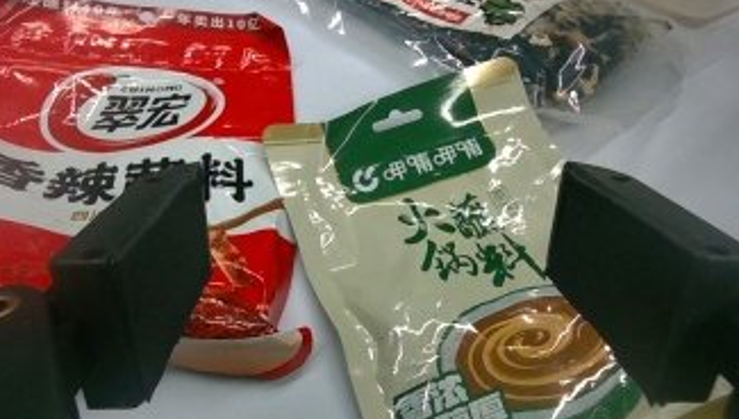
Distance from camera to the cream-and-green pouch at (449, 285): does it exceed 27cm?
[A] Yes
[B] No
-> [B] No
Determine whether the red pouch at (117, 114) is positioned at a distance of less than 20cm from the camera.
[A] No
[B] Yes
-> [A] No
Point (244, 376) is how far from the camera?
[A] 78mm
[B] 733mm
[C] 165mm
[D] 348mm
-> [C] 165mm
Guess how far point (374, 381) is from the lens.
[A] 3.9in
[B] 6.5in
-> [B] 6.5in
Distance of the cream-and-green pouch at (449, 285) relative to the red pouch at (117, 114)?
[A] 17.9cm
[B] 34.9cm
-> [A] 17.9cm
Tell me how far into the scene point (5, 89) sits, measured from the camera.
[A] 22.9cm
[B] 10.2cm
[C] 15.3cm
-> [A] 22.9cm
